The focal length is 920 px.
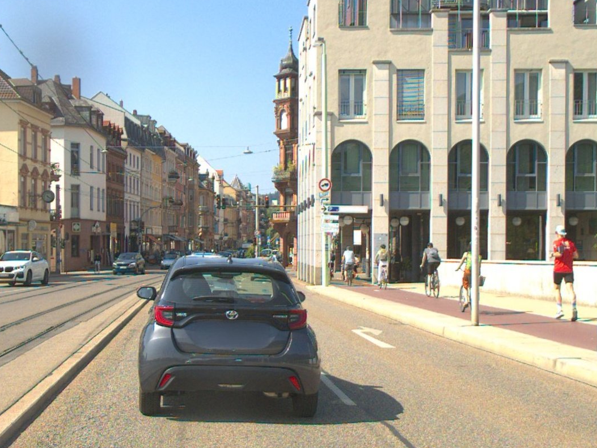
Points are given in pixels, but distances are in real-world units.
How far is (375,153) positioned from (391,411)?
36687 millimetres

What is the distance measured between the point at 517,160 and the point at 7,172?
121 feet

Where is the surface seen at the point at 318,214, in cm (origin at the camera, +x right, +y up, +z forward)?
(97, 46, 4533)

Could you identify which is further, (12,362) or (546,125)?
(546,125)

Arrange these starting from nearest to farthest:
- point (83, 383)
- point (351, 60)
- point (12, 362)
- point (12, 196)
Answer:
point (83, 383) → point (12, 362) → point (351, 60) → point (12, 196)

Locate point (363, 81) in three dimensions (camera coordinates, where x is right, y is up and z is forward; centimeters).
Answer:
(319, 669, 4587)

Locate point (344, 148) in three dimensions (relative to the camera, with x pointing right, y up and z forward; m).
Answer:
(2.42, 3.80, 48.93)

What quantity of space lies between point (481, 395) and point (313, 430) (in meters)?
3.05

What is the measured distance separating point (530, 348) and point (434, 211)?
31.8 meters

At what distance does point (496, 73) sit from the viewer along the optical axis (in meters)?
46.0

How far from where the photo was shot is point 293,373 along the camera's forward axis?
327 inches

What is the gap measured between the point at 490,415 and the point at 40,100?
6640cm

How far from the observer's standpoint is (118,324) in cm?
1816

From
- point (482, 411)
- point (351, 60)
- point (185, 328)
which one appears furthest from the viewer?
point (351, 60)

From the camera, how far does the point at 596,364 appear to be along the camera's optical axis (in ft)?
39.2

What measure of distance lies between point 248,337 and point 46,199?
62.0 metres

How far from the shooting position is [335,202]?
150ft

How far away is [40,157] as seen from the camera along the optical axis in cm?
7033

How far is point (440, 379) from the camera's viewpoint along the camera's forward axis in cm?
1178

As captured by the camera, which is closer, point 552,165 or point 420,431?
point 420,431

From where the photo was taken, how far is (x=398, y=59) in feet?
150

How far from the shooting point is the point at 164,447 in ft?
26.1

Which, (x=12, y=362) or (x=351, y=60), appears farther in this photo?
(x=351, y=60)
